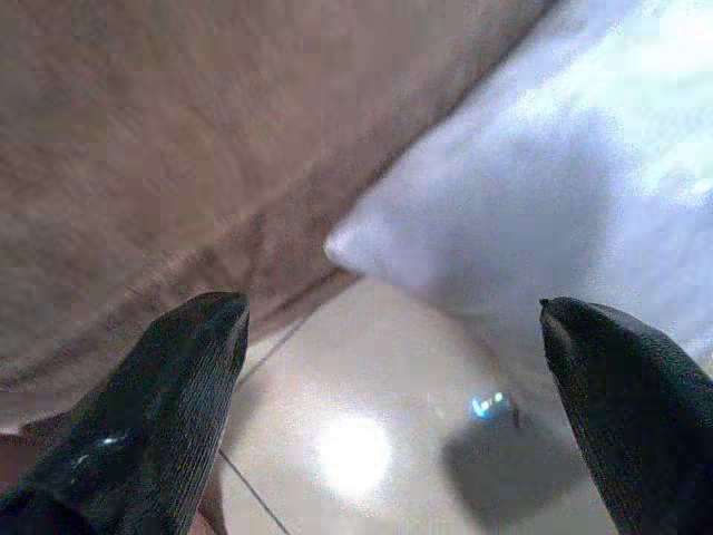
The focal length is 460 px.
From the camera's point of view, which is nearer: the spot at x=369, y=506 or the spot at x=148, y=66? the spot at x=148, y=66
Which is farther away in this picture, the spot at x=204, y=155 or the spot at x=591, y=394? the spot at x=204, y=155
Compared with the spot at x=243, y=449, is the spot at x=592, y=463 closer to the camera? yep
